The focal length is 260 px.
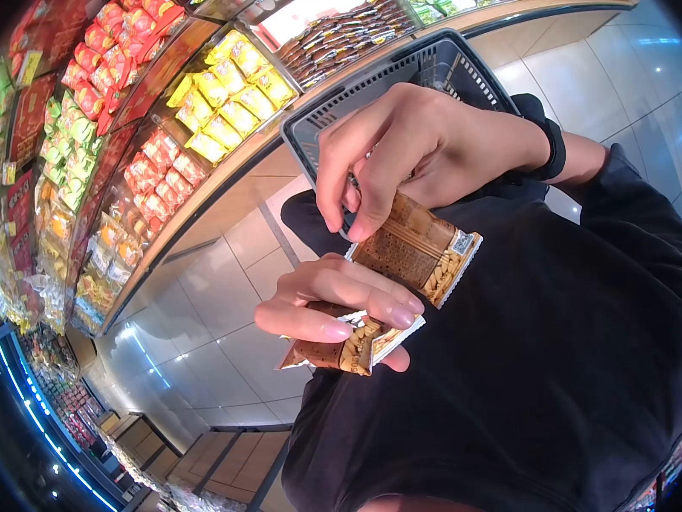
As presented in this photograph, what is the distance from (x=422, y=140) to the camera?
111mm

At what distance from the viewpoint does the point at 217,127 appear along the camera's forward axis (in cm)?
51.0

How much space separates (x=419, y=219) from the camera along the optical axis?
0.472ft

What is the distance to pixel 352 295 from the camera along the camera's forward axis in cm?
13.9

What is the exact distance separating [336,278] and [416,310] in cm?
5.8

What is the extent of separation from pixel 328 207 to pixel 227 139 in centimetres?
51.9

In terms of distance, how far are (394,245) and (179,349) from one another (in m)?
2.234

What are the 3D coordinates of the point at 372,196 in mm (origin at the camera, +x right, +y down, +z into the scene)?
(16, -29, 126)

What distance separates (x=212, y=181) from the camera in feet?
2.141

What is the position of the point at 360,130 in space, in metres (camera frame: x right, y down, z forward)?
(0.010, -0.065, 0.125)

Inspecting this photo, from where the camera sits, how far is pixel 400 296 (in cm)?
15.7

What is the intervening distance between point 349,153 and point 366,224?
0.137ft

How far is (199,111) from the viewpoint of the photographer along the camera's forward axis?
1.575 ft

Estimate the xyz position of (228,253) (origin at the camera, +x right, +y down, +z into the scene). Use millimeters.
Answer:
(-639, -15, 1397)

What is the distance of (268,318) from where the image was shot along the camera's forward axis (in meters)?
0.135

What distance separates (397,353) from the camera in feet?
0.494
